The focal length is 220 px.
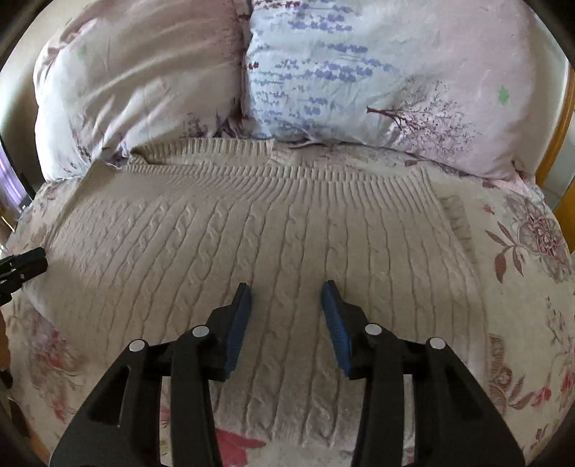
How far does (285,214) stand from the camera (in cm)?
16.3

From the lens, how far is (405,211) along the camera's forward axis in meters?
0.161

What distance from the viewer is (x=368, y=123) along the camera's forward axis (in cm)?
20.6

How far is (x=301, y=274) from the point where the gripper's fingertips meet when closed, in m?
0.014

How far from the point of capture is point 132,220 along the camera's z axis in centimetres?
16.5

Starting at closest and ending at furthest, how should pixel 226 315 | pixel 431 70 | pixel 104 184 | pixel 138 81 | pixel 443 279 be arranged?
pixel 226 315, pixel 443 279, pixel 431 70, pixel 138 81, pixel 104 184

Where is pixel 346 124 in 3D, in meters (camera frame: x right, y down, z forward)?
(0.063, -0.117, 0.212)

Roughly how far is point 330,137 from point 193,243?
7.29 inches

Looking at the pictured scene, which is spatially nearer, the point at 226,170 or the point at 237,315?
the point at 237,315

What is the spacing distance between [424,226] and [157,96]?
0.976ft

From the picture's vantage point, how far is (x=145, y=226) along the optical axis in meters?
0.159

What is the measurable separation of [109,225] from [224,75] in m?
0.204

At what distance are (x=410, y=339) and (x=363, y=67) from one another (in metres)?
0.225

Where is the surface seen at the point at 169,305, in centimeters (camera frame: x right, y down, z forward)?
(-7.2, 4.4, 11.7)

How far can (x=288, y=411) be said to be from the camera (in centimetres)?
7.9

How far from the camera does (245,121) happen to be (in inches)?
9.71

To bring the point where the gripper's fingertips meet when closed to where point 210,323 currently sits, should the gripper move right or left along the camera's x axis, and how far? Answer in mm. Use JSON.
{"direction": "left", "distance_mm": 34}

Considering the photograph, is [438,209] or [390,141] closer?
[438,209]

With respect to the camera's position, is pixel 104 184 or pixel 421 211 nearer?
pixel 421 211

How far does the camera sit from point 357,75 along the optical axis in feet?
0.548

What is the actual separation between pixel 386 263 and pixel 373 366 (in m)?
0.086

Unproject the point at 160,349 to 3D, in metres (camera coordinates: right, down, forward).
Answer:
(-0.052, 0.047, 0.071)

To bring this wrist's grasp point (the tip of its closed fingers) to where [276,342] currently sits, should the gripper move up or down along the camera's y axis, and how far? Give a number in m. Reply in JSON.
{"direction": "down", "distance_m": 0.019}

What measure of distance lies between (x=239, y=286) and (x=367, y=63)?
22.0cm

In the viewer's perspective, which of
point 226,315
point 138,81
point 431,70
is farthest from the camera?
point 138,81

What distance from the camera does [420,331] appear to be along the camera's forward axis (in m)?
0.097

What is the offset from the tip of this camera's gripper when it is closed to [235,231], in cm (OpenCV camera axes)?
(-3.7, -3.8, 2.3)
